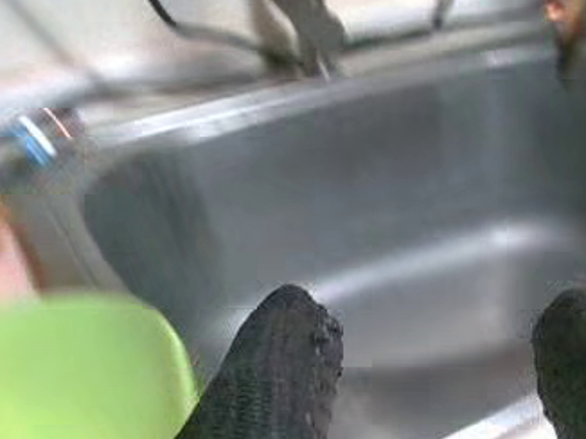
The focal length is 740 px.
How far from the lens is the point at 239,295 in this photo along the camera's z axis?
1.924 ft

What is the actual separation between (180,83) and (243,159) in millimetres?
105

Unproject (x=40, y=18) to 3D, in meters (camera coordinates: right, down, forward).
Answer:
(-0.189, -0.150, 0.588)

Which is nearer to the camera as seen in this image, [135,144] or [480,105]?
[135,144]

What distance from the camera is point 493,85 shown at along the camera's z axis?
0.641 meters

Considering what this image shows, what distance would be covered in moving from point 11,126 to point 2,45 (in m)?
0.062

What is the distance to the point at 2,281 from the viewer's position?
355mm

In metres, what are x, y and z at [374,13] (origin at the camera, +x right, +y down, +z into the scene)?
(0.079, -0.194, 0.702)

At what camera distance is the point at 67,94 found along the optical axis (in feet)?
1.963

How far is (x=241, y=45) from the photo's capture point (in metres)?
0.643

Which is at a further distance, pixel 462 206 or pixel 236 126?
pixel 462 206

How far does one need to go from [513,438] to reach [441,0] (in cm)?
61.3

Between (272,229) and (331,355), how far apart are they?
499 mm

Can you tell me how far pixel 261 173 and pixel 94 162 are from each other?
5.10 inches

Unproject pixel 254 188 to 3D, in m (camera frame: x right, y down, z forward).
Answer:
(-0.028, -0.023, 0.575)

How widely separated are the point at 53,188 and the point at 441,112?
1.082 ft

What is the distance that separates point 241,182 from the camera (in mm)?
569

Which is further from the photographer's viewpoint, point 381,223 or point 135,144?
point 381,223

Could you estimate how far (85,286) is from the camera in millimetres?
336

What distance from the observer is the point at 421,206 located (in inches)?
25.57

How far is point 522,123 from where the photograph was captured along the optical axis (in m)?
0.649
